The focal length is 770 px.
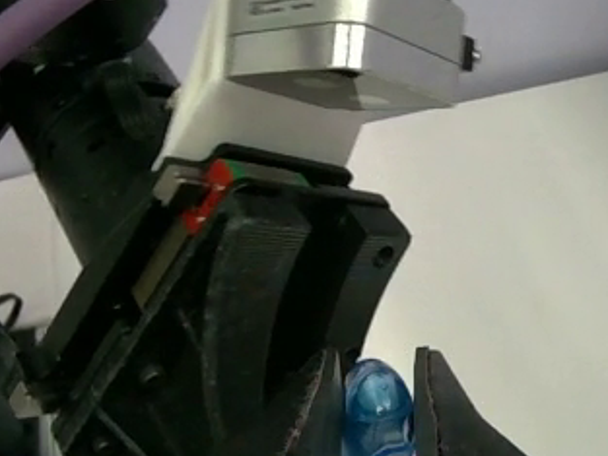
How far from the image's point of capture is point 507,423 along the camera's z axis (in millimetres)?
542

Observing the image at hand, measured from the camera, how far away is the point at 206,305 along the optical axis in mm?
188

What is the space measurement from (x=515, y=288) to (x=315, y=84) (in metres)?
0.484

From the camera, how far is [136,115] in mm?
232

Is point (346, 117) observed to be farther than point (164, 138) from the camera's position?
No

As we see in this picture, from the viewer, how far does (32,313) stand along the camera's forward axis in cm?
65.4

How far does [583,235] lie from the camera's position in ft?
2.126

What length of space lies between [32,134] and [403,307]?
0.411m

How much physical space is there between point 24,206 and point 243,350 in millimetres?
591

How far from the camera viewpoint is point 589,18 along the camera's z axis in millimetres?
781

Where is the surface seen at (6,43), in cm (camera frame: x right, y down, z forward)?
(-5.5, -3.4, 15.3)

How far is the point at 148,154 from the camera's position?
23.0 cm

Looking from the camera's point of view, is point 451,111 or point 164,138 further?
point 451,111

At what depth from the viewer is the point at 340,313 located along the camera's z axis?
21.6 centimetres

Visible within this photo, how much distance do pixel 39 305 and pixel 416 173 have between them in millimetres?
344

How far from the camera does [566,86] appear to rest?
78.0 cm

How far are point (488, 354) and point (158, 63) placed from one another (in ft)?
1.317

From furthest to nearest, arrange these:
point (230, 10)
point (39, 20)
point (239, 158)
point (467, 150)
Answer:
point (467, 150) → point (239, 158) → point (230, 10) → point (39, 20)

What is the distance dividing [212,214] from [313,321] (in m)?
0.049

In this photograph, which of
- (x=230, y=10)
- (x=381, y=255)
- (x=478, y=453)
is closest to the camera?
(x=478, y=453)

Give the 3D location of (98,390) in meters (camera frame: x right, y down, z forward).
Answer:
(-0.054, 0.044, 0.211)

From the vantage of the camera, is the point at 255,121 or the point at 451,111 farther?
the point at 451,111

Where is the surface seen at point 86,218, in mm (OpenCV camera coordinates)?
(-61, -2, 228)
